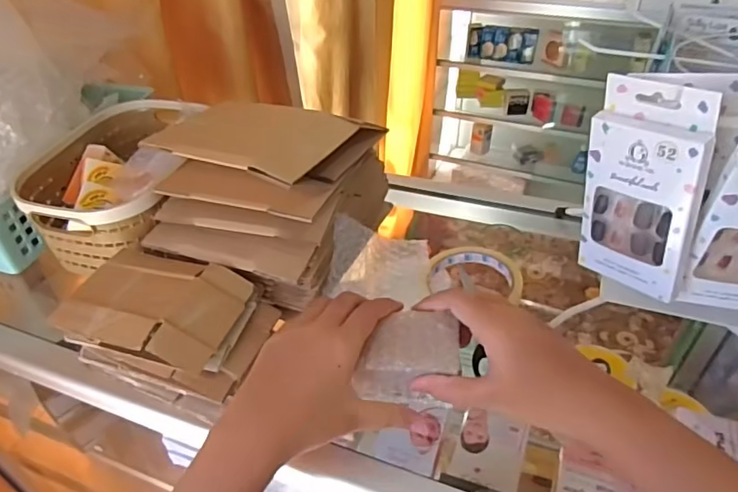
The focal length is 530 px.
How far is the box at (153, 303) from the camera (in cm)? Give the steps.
Endpoints: (77, 288), (232, 329)
Actual size ≈ 13.5 cm
Size in pixels = √((232 - 77)² + (329 - 288)²) = 160 px
Distance from the camera = focal length × actual size / size in pixels = 530 × 13.5 / 160 = 44.7 cm
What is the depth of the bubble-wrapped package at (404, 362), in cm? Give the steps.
Endpoints: (355, 370), (461, 370)
Actual size ≈ 8.2 cm
Size in pixels = 461 - 355 = 106 px
Distance from the camera = focal length × actual size / size in pixels = 530 × 8.2 / 106 = 41.0 cm
